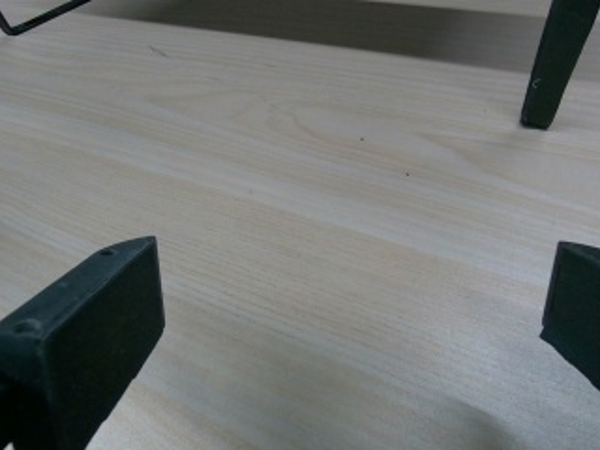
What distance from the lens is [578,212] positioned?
20.4 cm

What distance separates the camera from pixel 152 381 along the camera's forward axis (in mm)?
168

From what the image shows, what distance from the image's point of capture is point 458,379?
15.4 centimetres

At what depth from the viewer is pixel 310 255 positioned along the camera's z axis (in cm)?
20.3

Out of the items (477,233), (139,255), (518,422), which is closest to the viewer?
(139,255)

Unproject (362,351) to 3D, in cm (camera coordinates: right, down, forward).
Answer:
(2.6, 5.2, 16.7)

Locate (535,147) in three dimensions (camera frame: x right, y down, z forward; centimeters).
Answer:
(14.3, -4.7, 24.1)

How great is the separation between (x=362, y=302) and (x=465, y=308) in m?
0.04

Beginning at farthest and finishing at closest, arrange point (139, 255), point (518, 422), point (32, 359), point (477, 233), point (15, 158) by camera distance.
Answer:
point (15, 158) → point (477, 233) → point (518, 422) → point (139, 255) → point (32, 359)

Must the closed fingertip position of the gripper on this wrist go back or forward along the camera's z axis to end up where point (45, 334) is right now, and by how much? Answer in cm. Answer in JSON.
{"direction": "back", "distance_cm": 5.4}

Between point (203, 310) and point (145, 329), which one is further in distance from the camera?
point (203, 310)

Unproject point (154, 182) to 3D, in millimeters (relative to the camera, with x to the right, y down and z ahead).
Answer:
(-88, -26, 252)

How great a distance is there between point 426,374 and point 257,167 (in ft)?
0.50

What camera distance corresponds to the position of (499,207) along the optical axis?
8.32 inches

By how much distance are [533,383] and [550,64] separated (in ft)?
0.62

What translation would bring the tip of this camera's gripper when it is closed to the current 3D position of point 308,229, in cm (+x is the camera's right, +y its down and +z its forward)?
(-0.9, -0.4, 10.2)

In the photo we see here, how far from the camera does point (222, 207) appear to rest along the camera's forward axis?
0.23 meters

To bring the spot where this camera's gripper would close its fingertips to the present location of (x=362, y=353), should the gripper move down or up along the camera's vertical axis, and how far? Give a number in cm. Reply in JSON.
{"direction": "down", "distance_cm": 4.6}

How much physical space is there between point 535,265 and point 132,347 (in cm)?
17.9

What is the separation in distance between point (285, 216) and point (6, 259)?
0.489ft

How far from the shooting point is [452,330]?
0.17 meters

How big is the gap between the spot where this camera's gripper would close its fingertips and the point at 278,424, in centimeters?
8.0

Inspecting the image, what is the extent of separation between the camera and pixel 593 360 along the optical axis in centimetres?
8.1

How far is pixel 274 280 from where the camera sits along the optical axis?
0.640ft

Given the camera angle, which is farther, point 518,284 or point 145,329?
point 518,284

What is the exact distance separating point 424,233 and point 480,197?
0.136ft

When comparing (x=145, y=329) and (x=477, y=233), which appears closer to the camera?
(x=145, y=329)
